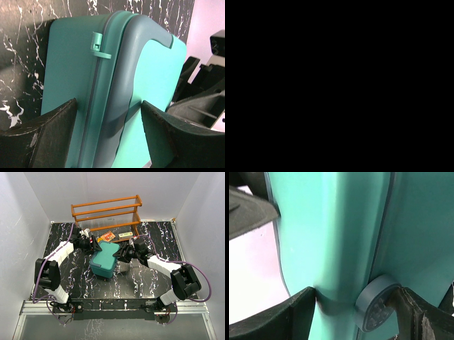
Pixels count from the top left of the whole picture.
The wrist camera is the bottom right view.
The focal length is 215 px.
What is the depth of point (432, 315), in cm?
9.0
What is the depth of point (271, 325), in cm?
8.0
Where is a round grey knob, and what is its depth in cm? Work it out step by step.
Position in the image: (375, 308)
Endpoints: (358, 326), (394, 279)
Apparent span = √((394 - 358)² + (326 - 279)²) = 59 px
Real span ≈ 4.0 cm
Depth = focal length · real span / apparent span = 215 · 4.0 / 59 = 14.6 cm
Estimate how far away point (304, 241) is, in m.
0.140
